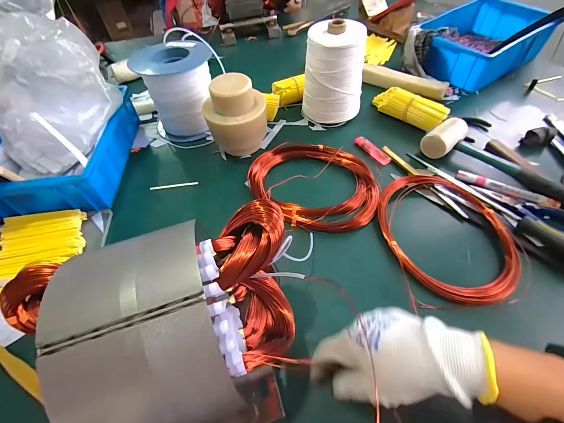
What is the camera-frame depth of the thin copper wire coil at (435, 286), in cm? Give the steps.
Edges: (385, 187), (512, 293)
True size across the line of sight ≈ 23.4 cm
Size in pixels = √((512 - 385)² + (293 - 187)²) = 165 px
Focal length ≈ 280 px
Depth = focal length × true size / size in pixels = 280 × 23.4 / 165 = 39.7 cm
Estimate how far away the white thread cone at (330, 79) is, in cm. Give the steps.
Edges: (339, 18), (328, 126)
True size across the line of sight ≈ 20.9 cm
Size in pixels = √((339 - 328)² + (126 - 18)²) = 109 px
Depth = focal length × true size / size in pixels = 280 × 20.9 / 109 = 53.7 cm
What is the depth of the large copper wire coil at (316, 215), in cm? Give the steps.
Edges: (248, 172), (378, 201)
True size across the line of sight ≈ 22.3 cm
Size in pixels = √((378 - 248)² + (201 - 172)²) = 133 px
Depth = focal length × true size / size in pixels = 280 × 22.3 / 133 = 46.9 cm
